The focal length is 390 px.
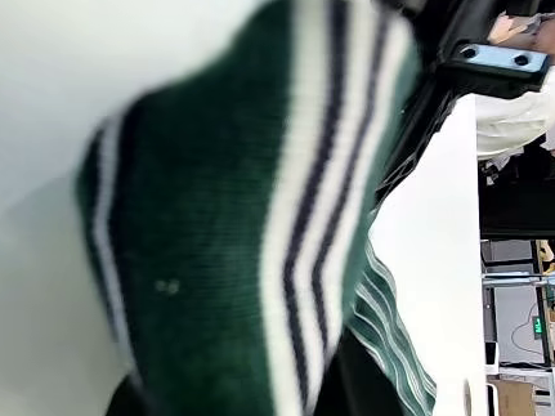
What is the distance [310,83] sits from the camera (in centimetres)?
6.6

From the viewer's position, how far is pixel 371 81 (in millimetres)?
71

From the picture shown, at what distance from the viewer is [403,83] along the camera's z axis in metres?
0.077

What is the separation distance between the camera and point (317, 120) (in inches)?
2.58

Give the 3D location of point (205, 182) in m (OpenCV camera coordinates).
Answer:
(-0.012, -0.004, 0.062)

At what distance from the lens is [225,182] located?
2.44 inches

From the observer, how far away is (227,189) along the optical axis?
0.062m

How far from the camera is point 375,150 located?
0.073 metres

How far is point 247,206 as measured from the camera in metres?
0.061

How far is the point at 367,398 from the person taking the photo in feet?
0.198

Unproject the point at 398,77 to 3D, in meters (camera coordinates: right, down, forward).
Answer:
(0.023, -0.024, 0.075)

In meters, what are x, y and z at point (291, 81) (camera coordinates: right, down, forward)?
(0.002, -0.021, 0.066)
